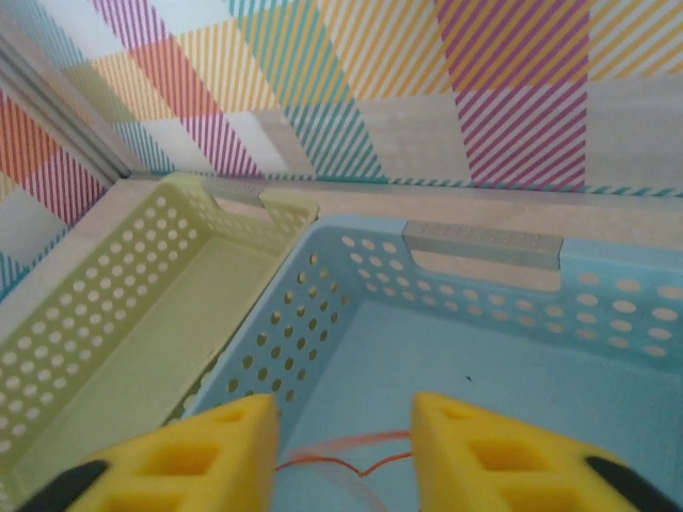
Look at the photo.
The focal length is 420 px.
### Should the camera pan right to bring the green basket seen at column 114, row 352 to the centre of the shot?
No.

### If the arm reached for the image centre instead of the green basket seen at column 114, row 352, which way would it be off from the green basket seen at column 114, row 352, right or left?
Right.

